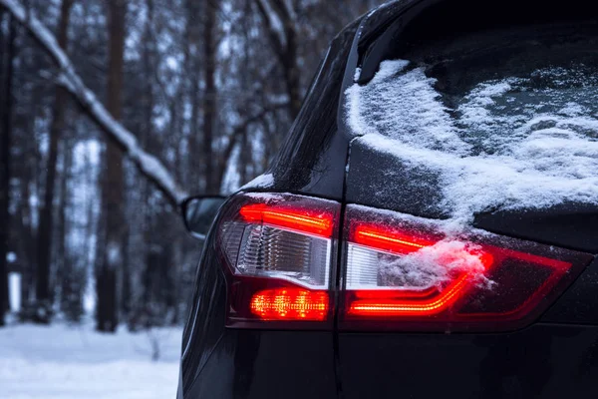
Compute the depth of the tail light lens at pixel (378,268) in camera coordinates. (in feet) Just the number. 6.5
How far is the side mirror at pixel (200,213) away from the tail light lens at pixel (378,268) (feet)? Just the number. 4.9
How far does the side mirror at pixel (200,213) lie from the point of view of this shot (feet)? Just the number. 11.2
